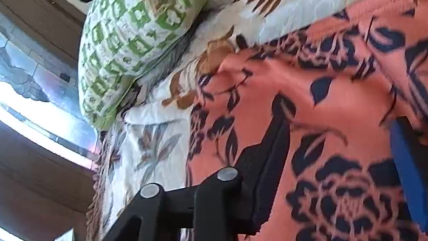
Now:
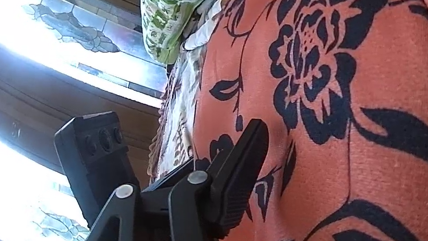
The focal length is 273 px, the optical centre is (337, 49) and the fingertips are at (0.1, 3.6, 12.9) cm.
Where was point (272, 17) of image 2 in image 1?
[287, 167]
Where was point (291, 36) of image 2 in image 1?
[315, 193]
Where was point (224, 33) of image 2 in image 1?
[215, 159]
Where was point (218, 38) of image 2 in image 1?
[206, 160]
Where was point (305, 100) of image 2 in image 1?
out of view
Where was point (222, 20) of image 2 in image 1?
[205, 140]
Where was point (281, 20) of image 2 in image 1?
[298, 174]
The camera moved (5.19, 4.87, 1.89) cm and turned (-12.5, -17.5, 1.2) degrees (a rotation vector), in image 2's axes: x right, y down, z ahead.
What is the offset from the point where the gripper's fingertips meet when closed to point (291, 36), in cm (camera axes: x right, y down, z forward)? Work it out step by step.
Same point in image 1: (315, 193)
Lens distortion: noticeable, but triangulation still works here
With the camera's turn undone = (315, 193) rotated by (12.5, 17.5, -1.2) degrees = (400, 125)
Disparity in x = 400 − 291 = 109 px
Pixels from centre = 400 − 337 = 63 px
Depth = (focal length × move right − pixels from centre × move ahead) ÷ disparity = (273 × 5.19 − 63 × 1.89) ÷ 109 = (1416.87 − 119.07) ÷ 109 = 1297.8 ÷ 109 = 11.9 cm
Right of the camera = (x − centre x) × depth ÷ focal length = (291 − 337) × 11.9 ÷ 273 = -2.0 cm
Down from the camera = (y − centre y) × depth ÷ focal length = (36 − 49) × 11.9 ÷ 273 = -0.6 cm
Offset = (right, down, depth) − fingertips = (-2.0, -0.6, 11.9) − (0.1, 3.6, 12.9) = (-2.1, -4.2, -1.0) cm
If I closed now, would that point be between the fingertips? no
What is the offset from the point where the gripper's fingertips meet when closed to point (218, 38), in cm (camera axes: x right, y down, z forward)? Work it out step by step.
Same point in image 1: (206, 160)
Lens distortion: too large to triangulate
Depth ≈ 19.1 cm
Right of the camera ≈ -8.9 cm
Down from the camera ≈ -0.9 cm
Offset = (right, down, depth) − fingertips = (-8.9, -0.9, 19.1) − (0.1, 3.6, 12.9) = (-9.0, -4.5, 6.2) cm
If I closed now, would that point be between the fingertips? no
